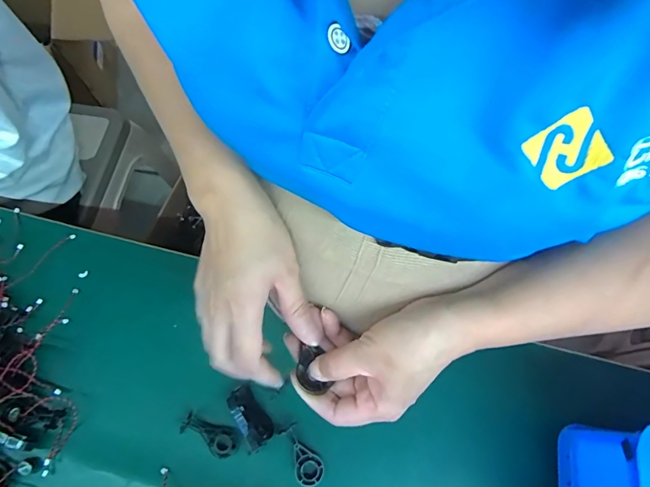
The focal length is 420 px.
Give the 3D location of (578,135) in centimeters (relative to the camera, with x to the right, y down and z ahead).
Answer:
(8.6, -3.7, 14.3)

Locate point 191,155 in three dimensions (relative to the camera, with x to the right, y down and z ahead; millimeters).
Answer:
(-90, -60, 284)

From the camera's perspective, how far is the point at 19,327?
487 millimetres

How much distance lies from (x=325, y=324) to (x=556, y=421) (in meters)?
0.327

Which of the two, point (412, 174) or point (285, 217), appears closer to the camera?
point (412, 174)

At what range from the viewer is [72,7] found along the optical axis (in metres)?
1.127

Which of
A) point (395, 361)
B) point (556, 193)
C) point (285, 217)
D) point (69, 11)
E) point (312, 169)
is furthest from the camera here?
point (69, 11)

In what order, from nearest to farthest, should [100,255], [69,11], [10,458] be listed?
[10,458], [100,255], [69,11]

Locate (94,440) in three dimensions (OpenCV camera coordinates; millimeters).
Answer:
(-247, 212, 450)

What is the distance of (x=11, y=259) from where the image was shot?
51.6 centimetres

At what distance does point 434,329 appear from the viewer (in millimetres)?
265

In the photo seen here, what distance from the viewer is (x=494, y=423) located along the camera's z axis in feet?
1.535

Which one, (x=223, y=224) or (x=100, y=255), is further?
(x=100, y=255)

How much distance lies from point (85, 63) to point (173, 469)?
128.5 cm

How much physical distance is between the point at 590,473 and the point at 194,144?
1.479 ft

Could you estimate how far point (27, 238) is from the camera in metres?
0.532

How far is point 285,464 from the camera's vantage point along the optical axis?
1.417 ft

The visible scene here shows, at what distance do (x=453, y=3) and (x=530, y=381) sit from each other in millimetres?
481

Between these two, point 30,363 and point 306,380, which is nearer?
point 306,380

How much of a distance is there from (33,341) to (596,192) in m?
0.542

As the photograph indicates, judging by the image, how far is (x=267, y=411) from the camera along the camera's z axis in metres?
0.451

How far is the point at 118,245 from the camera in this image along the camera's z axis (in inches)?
21.47

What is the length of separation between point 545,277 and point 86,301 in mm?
493
